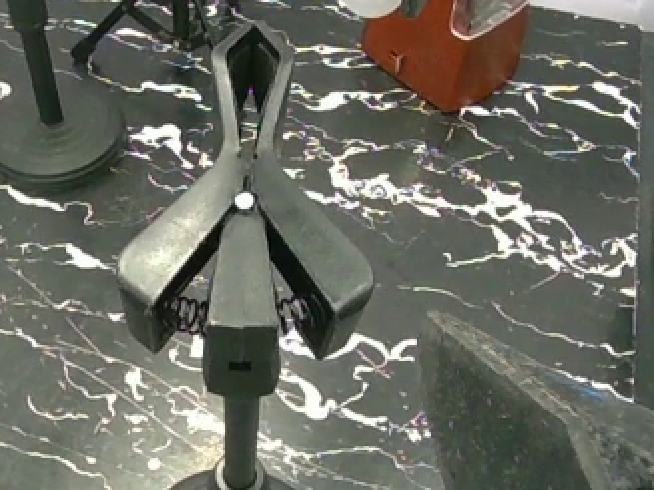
Roughly how far is point [250, 38] from point [0, 387] in the actual scene? Use centimeters. Digits only.
Answer:
35.3
Is point [511, 259] nearer to the point the photo was taken from than point [341, 263]? Answer yes or no.
Answer:
No.
Point [94, 409] — depth? Use centimeters. Digits only.
Answer:
45.2
